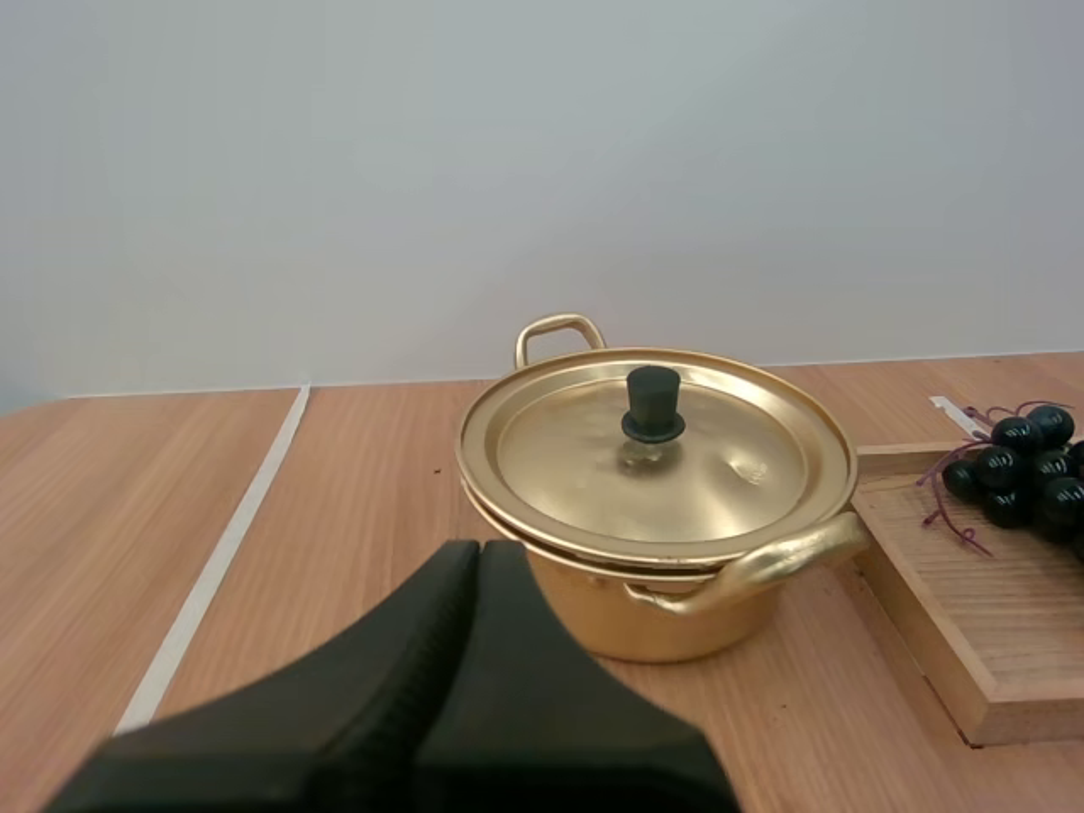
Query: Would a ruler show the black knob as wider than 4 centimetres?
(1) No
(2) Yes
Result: 1
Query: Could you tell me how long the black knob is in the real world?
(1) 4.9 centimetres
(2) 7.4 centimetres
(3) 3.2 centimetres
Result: 3
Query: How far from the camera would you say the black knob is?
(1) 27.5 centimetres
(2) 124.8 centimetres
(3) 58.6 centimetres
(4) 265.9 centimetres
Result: 1
